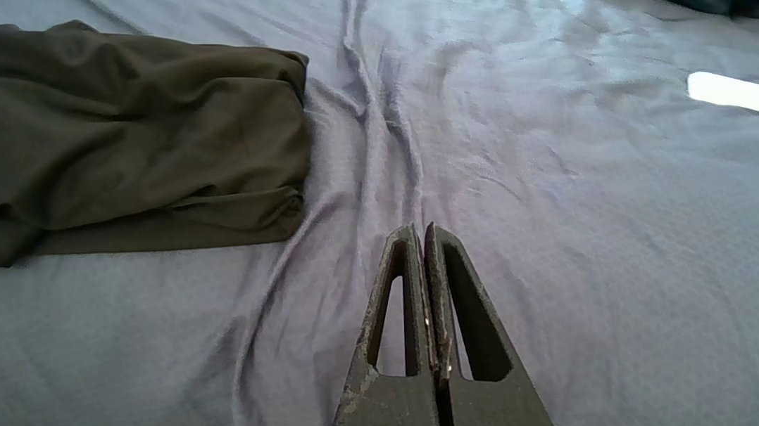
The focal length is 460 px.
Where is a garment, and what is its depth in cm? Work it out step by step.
Position in the image: (112, 133)
Endpoints: (120, 34), (120, 252)
Size in pixels = 252 - 34 = 218 px
Actual size ≈ 15.6 cm
Depth = focal length * actual size / size in pixels = 460 * 15.6 / 218 = 32.9 cm
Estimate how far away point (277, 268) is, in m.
0.295
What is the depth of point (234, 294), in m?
0.291
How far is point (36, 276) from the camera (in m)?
0.294
